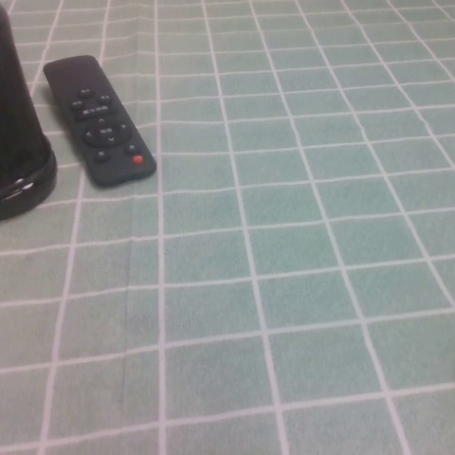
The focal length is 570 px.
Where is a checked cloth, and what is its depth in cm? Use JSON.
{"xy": [323, 218], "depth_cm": 38.2}
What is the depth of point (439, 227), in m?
0.38
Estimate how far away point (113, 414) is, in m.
0.27
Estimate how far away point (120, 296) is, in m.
0.32
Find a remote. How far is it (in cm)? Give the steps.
Location: (99, 118)
Edge pixels: (72, 135), (123, 105)
Size in pixels = sqrt((123 - 72)^2 + (135 - 105)^2) = 59 px
Actual size ≈ 4.7 cm
Depth = focal length * actual size / size in pixels = 570 * 4.7 / 59 = 45.4 cm
